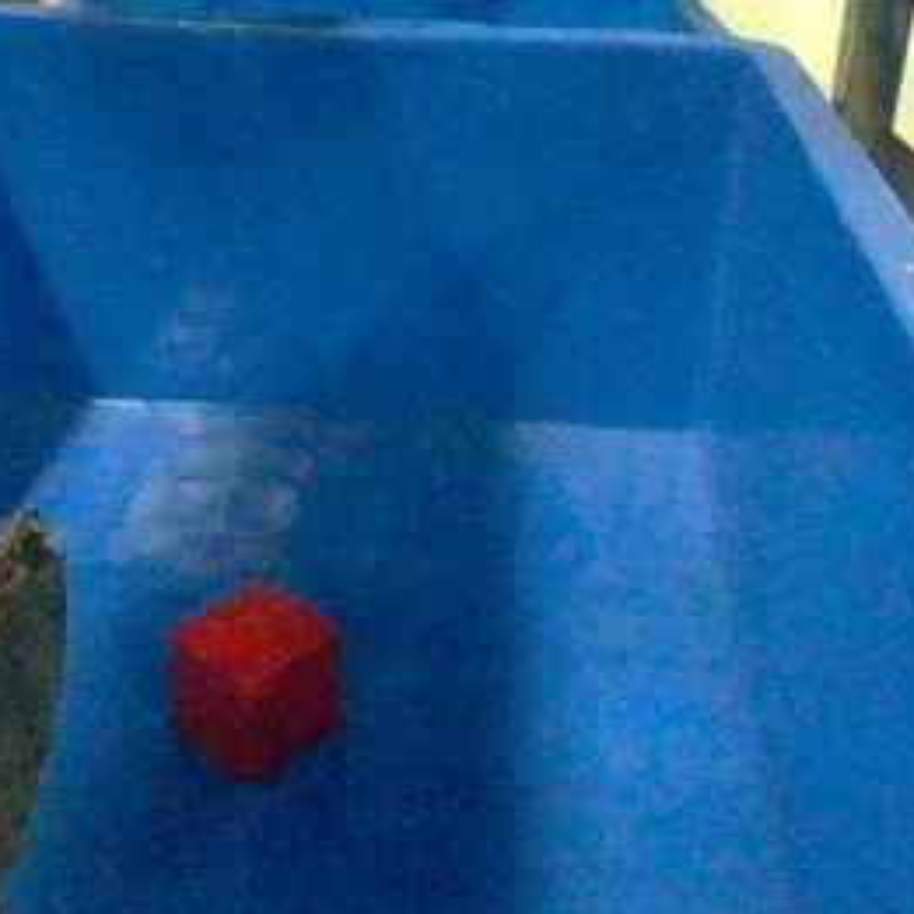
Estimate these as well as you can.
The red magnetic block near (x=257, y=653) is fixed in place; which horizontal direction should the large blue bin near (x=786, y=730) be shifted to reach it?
left
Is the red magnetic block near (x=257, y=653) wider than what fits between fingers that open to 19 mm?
Yes
